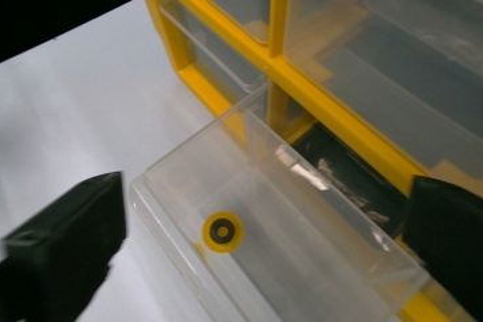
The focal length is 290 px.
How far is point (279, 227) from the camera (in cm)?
23.3
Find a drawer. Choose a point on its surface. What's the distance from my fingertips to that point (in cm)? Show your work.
Where the fingertips would meet: at (257, 177), depth ≈ 11.2 cm
Drawer: at (281, 254), depth ≈ 22.4 cm
Ahead = object depth − fingertip depth = 22.4 − 11.2 = 11.2 cm
Right of the fingertips ≈ 2.7 cm
Down from the fingertips ≈ 6.5 cm
Total distance = √(ahead² + right² + down²) = √(11.2² + 2.7² + 6.5²) = 13.2 cm
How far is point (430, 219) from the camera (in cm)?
7.4
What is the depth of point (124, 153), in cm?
27.8
